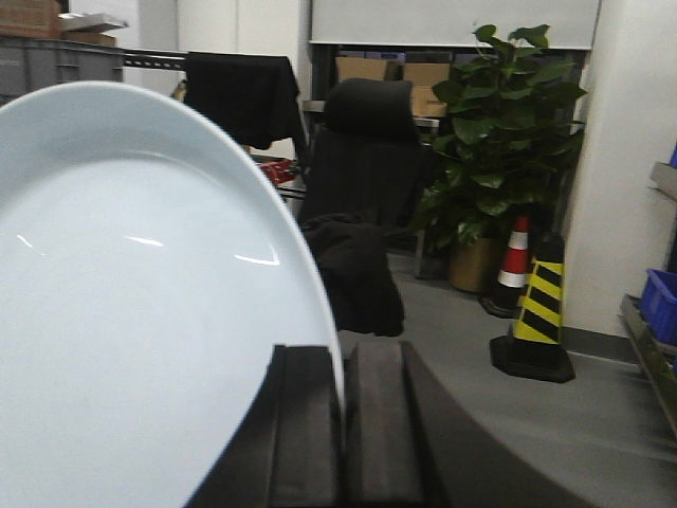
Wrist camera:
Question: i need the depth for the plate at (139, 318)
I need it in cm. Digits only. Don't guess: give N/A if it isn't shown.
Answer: 16

